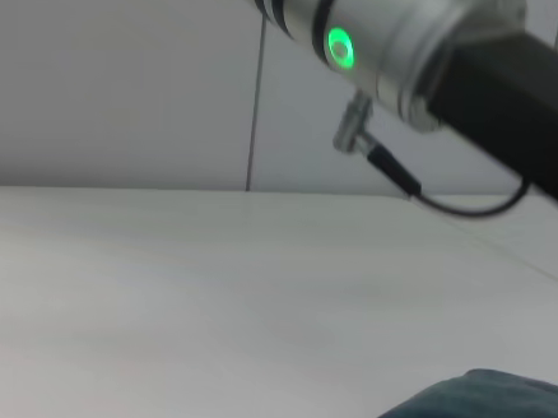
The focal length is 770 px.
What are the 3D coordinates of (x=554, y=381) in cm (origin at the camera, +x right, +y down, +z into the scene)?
(16.9, 10.6, 47.6)

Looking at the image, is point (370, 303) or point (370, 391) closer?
point (370, 391)

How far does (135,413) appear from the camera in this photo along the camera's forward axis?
390 millimetres

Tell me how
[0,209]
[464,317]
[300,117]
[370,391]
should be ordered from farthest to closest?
[300,117], [0,209], [464,317], [370,391]

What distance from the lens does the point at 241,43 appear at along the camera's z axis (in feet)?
2.559

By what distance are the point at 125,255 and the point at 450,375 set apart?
10.67 inches

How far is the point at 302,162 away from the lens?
845mm

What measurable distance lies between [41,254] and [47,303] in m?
0.095

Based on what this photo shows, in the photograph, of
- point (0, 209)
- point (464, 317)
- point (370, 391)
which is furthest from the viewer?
point (0, 209)

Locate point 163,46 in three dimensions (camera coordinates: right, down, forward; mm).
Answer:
(-114, -160, 760)

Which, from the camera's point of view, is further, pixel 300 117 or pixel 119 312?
pixel 300 117

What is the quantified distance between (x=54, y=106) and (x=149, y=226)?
6.58 inches

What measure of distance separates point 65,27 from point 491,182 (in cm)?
52.0

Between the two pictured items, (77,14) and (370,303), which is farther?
(77,14)

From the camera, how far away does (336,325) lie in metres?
0.521

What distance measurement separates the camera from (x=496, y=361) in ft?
1.627

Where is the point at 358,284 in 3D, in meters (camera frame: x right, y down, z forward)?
(0.062, 0.059, 0.602)

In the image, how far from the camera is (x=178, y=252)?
0.628 m

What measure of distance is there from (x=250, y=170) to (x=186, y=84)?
0.383 feet

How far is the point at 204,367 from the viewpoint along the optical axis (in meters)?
0.444

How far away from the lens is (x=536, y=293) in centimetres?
62.8

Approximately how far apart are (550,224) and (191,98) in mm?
418

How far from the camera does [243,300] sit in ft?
1.789
